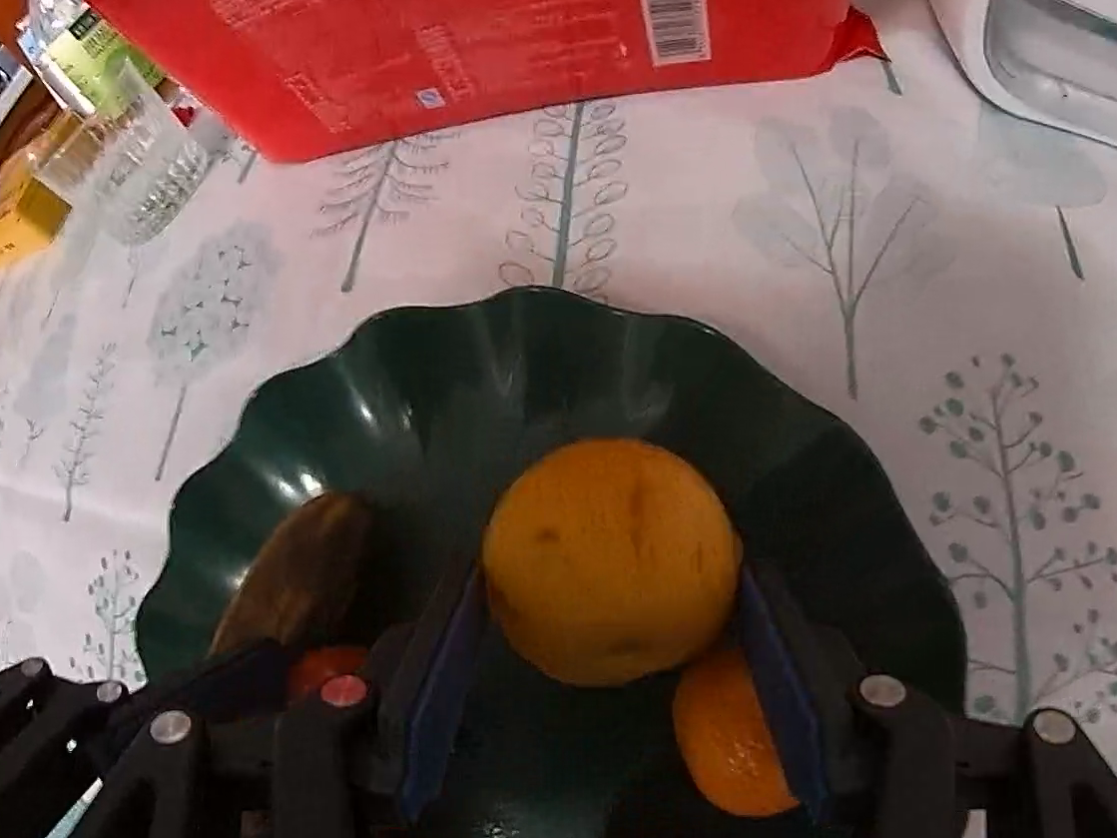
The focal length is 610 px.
To grasp the large yellow fruit @ (x=610, y=557), the gripper must open about 4.9 centimeters.
The distance from the dark green plate @ (x=433, y=405) to the large yellow fruit @ (x=610, y=557) is 8.4 centimeters.
The image puts the dark green plate at a depth of 16.8 centimeters.
